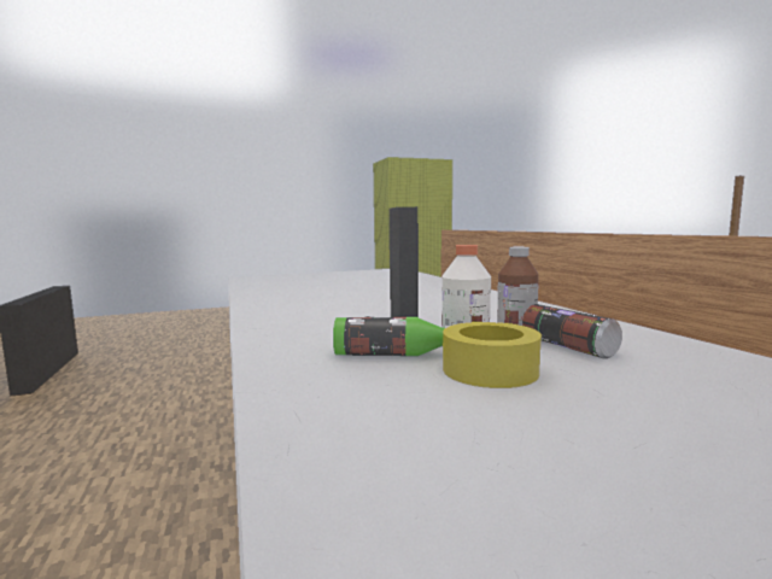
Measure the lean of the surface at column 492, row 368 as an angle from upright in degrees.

0

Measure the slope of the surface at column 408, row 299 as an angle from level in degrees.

90

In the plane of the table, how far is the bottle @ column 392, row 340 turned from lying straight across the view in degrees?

5

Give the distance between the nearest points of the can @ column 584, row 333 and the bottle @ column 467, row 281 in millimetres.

61

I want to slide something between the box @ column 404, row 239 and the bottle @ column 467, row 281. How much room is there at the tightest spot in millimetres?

84

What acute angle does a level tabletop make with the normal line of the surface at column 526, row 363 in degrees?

0

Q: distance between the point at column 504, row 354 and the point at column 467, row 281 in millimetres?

147

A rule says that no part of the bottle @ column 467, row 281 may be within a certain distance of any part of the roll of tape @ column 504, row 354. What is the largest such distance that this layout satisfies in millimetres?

20

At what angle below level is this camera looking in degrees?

9

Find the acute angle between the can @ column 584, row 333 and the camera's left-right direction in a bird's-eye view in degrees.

62

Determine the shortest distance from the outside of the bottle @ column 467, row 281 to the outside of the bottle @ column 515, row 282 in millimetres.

62

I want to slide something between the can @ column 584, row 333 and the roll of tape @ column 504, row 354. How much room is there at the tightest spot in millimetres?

80

